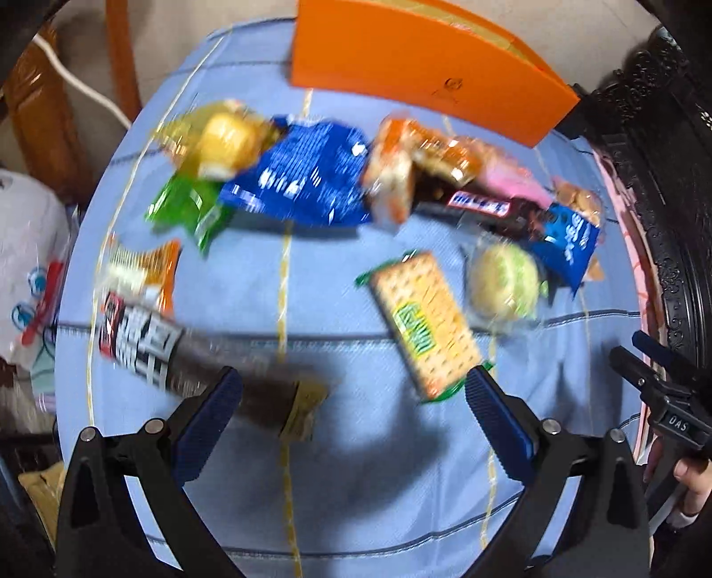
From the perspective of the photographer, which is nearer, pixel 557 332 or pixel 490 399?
pixel 490 399

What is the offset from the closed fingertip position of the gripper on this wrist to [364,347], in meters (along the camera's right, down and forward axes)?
(0.007, 0.000, 0.041)

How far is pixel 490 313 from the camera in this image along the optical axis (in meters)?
0.177

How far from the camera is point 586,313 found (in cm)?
22.4

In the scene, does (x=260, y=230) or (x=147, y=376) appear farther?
(x=260, y=230)

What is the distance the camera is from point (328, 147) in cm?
15.8

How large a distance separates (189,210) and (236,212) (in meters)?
0.037

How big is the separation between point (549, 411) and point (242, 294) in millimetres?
273

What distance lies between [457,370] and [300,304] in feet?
0.360

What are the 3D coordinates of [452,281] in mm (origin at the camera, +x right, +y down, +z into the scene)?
(75, -9, 198)

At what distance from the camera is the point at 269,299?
168mm

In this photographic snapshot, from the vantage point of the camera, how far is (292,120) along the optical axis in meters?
0.161

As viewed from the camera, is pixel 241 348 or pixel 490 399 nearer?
pixel 490 399

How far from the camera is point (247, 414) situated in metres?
0.126

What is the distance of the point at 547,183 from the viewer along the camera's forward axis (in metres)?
0.267

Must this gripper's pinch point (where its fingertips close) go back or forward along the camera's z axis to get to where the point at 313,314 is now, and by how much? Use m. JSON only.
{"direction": "forward", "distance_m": 0.041}

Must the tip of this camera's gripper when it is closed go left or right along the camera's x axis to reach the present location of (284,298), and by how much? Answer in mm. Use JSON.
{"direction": "left", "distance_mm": 44}

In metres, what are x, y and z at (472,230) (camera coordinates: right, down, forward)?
(0.096, -0.050, 0.201)

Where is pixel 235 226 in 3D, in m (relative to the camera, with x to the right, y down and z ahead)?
(-0.083, -0.046, 0.175)

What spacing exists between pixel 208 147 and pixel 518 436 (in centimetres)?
18.7

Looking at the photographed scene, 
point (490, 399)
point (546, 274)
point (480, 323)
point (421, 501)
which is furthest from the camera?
point (546, 274)

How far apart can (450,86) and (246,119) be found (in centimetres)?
22.1

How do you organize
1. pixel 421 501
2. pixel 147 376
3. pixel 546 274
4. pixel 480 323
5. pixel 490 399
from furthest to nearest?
pixel 546 274 → pixel 480 323 → pixel 421 501 → pixel 147 376 → pixel 490 399

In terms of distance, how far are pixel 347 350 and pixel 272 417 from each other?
0.064 meters

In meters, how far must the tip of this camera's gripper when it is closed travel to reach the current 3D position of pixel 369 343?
0.044

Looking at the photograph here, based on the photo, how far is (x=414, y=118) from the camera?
243 millimetres

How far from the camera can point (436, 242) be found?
204 mm
